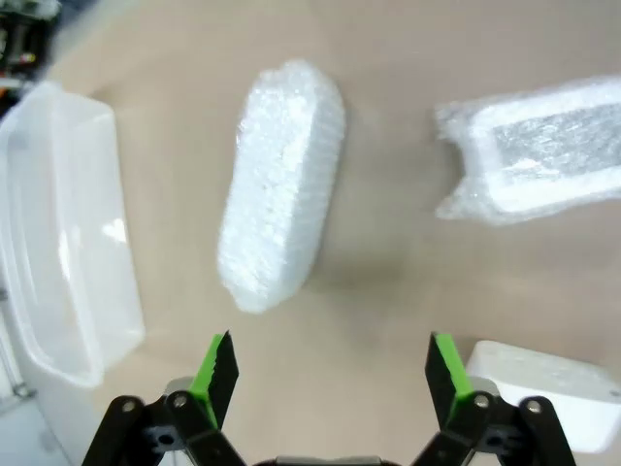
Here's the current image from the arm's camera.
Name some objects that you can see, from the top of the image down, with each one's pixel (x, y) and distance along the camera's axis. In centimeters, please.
bubble wrapped package: [291, 127], 20.8 cm
clear plastic container: [79, 142], 29.5 cm
bubble wrapped package: [546, 151], 17.7 cm
white box: [586, 401], 16.7 cm

